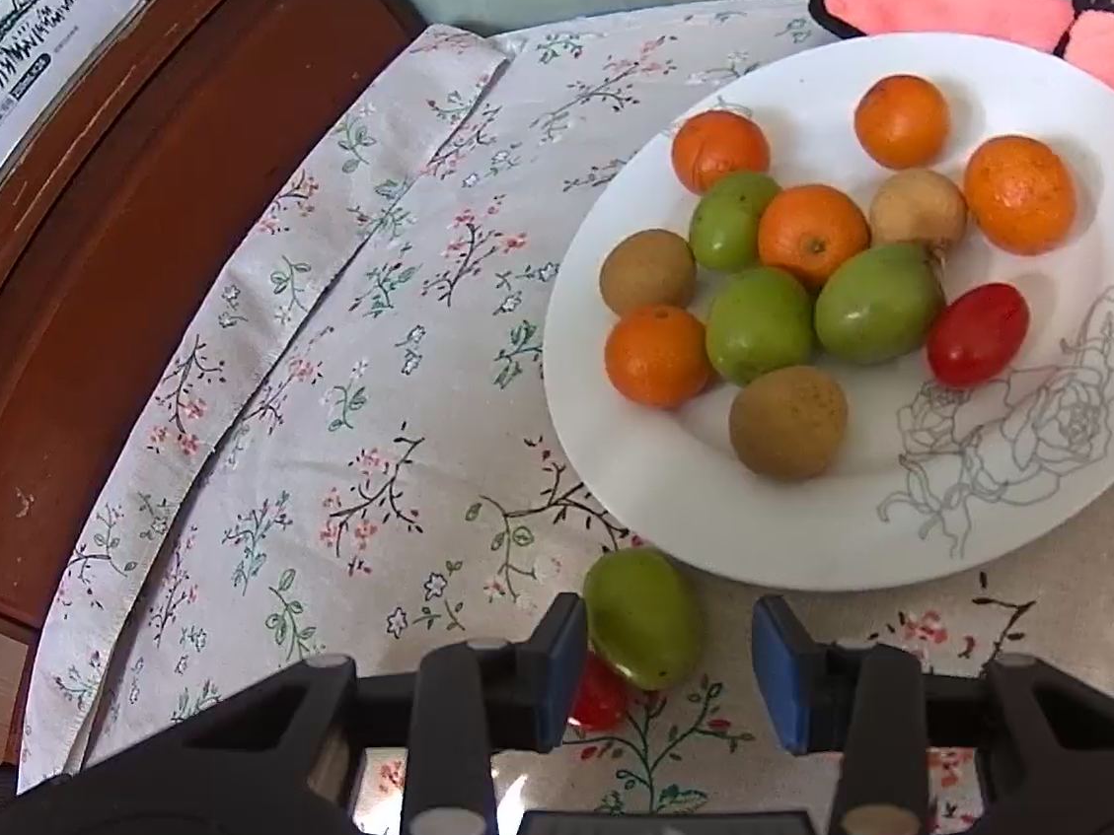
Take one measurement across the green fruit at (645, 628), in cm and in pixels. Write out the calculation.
Physical size ≈ 3.5 cm
Endpoints: (635, 548), (654, 690)
Apparent size = √((654 − 635)² + (690 − 548)²) = 143 px
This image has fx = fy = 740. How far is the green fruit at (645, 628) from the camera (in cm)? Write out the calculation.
Depth = focal length × physical size / apparent size = 740 × 3.5 / 143 = 18.1 cm
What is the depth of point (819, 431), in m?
0.171
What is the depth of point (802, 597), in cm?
17.4
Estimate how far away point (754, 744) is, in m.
0.164
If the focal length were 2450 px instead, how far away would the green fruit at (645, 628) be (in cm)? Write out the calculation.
Depth = focal length × physical size / apparent size = 2450 × 3.5 / 143 = 60.0 cm
